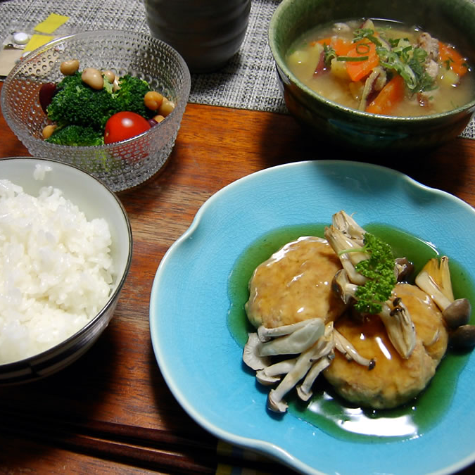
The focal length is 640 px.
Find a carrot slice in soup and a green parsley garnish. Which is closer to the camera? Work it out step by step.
Carrot slice in soup: pixel (388, 97), depth: about 40.5 cm
Green parsley garnish: pixel (374, 274), depth: about 32.3 cm
Comparison: 32.3 < 40.5
Answer: green parsley garnish
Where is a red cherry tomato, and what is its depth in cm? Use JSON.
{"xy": [124, 127], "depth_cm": 40.7}
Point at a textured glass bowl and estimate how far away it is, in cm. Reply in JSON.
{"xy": [120, 61], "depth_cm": 46.9}
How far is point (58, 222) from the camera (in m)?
0.338
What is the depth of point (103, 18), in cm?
55.2
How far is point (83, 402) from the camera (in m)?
0.336
